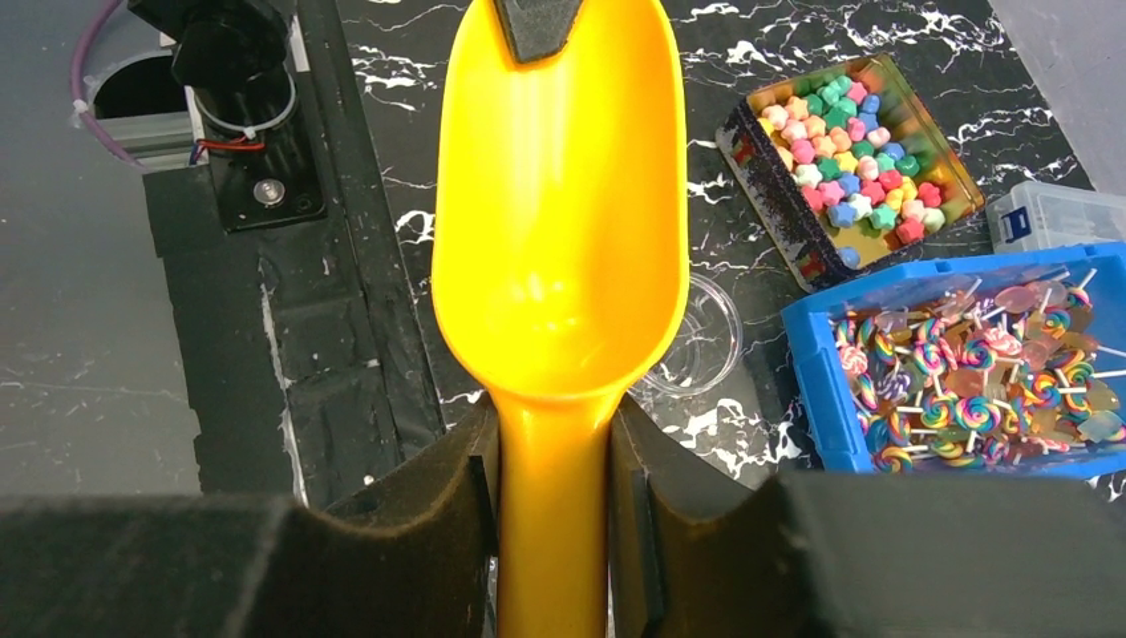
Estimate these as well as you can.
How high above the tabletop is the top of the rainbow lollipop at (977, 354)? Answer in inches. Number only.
2.6

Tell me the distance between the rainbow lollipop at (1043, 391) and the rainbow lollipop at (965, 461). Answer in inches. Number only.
3.4

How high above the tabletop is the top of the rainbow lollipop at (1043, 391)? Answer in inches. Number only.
2.8

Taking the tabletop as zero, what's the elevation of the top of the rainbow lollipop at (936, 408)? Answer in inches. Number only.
2.2

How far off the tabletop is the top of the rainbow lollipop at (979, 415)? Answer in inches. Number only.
2.7

